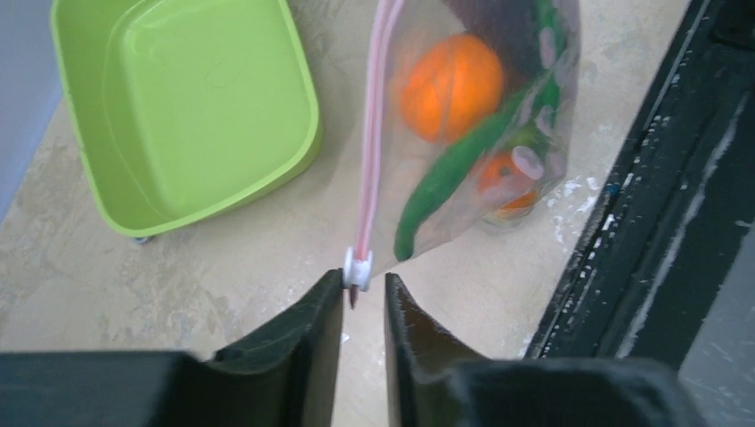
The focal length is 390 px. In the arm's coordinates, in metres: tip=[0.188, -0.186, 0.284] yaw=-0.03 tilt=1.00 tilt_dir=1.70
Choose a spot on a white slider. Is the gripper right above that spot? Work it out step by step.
White slider: at (359, 268)
Where the gripper would land: (363, 278)
Offset right in the picture ≈ 0.002 m
Offset up in the picture ≈ 0.004 m
Picture right, in the arm's axes = (cos(yaw), sin(yaw)) = (cos(-0.03), sin(-0.03)) = (1.000, -0.030)
Picture up, in the arm's axes = (-sin(yaw), cos(yaw)) = (0.030, 1.000)
Move = offset right × picture right + offset up × picture up = 0.002 × (1.000, -0.030) + 0.004 × (0.030, 1.000) = (0.002, 0.004) m
New position = tip + move = (0.188, -0.186) + (0.002, 0.004) = (0.190, -0.182) m
Length of the move = √(0.002² + 0.004²) = 0.004 m
Lined up (within 0.02 m)? 0.004 < 0.02, so yes
